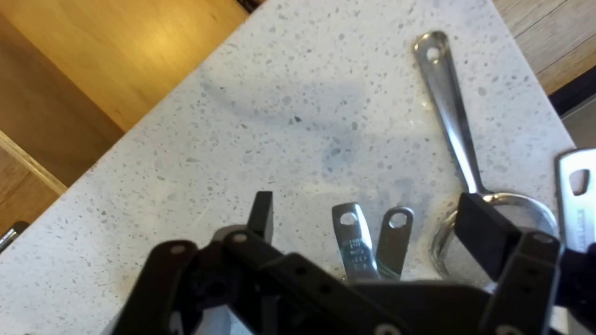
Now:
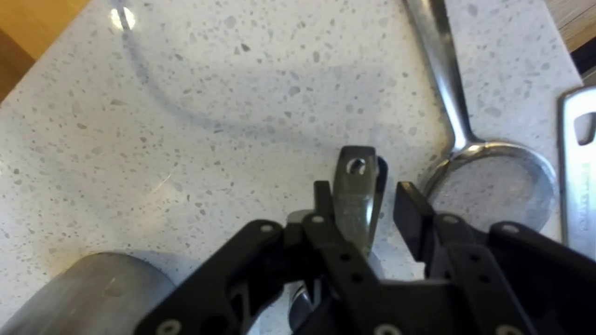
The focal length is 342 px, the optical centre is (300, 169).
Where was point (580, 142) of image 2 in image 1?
[575, 193]
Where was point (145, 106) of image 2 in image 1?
[213, 163]
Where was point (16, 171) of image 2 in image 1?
[103, 212]
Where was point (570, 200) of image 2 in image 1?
[569, 240]
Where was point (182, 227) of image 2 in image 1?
hidden
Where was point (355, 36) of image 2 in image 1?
[387, 110]
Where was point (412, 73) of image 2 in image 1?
[432, 139]
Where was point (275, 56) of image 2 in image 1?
[321, 125]
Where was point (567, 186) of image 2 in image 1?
[566, 228]
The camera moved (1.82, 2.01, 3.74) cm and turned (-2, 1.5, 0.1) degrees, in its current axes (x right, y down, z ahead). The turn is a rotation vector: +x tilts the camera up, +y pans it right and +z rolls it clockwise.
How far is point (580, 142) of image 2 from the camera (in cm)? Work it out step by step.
Same point in image 1: (575, 193)
Lens distortion: small
With the camera's turn undone = (575, 193) rotated by (2, -1.5, -0.1) degrees = (560, 180)
Parallax in y = 180 - 142 = 38 px
Pixels from centre = 180 - 169 = 11 px
Depth = (focal length * move down - pixels from centre * move ahead) / parallax = (342 * 2.01 - 11 * 3.74) / 38 = (687.42 - 41.14) / 38 = 646.28 / 38 = 17.0 cm
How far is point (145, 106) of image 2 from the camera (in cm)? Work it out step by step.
Same point in image 1: (213, 163)
Lens distortion: small
With the camera's turn undone = (213, 163) rotated by (2, -1.5, -0.1) degrees = (203, 151)
Parallax in x = 203 - 145 = 58 px
Pixels from centre = 203 - 300 = -97 px
Depth = (focal length * move right - pixels from centre * move ahead) / parallax = (342 * 1.82 - (-97) * 3.74) / 58 = (622.44 - (-362.78)) / 58 = 985.22 / 58 = 17.0 cm
